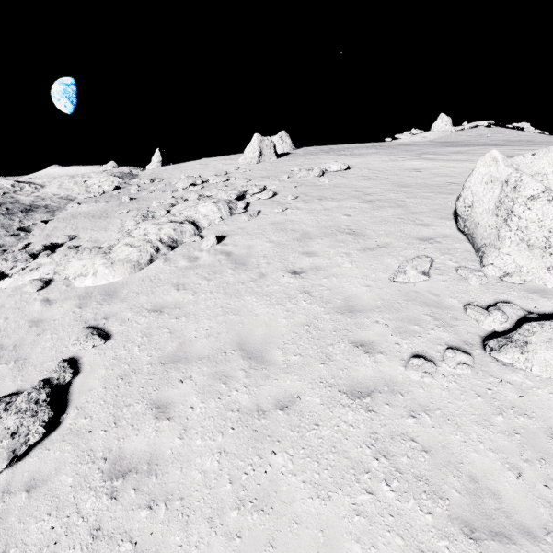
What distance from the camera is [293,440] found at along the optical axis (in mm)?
4702

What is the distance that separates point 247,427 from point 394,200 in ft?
36.5

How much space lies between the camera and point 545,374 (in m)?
4.68

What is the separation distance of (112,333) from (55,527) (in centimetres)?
419

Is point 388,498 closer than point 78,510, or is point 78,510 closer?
point 388,498

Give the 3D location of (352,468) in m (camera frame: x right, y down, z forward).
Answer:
(1.11, 2.80, 4.25)

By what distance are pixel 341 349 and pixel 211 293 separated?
420cm

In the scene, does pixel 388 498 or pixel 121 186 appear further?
pixel 121 186

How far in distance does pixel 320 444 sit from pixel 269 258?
6.21 metres

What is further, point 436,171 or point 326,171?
point 326,171

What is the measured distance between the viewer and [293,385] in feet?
18.1

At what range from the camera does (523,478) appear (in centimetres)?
382

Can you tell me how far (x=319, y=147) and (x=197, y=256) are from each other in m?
26.3

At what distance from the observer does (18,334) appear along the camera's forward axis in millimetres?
8174

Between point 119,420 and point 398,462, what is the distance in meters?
4.86

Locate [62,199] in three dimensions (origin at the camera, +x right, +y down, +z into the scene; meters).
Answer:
(-15.96, -5.76, 22.05)

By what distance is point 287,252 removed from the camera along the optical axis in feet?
32.6

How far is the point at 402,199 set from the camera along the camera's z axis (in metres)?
12.6

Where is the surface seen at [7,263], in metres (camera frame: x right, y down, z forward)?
(-10.70, -0.52, 11.77)

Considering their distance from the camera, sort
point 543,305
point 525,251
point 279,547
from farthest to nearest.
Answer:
point 525,251 > point 543,305 > point 279,547

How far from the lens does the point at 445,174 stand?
1502 centimetres

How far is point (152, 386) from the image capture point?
6002mm

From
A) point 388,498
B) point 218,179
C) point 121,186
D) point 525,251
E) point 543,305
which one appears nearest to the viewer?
point 388,498
